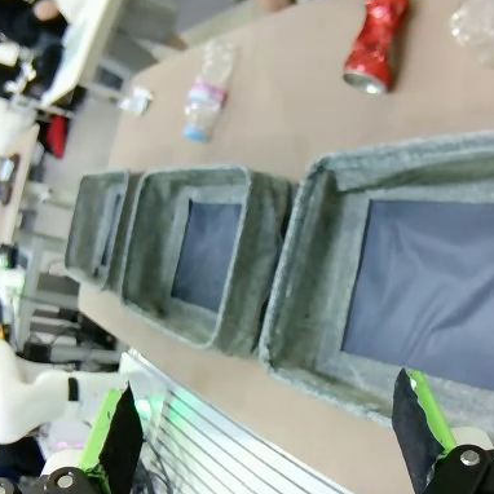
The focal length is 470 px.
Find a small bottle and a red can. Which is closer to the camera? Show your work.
Small bottle: pixel (208, 93), depth ~ 72.6 cm
Red can: pixel (370, 74), depth ~ 45.8 cm
Depths: 45.8 < 72.6
Closer: red can
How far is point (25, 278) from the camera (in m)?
2.035
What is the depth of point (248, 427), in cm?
56.7
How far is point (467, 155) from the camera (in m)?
0.334
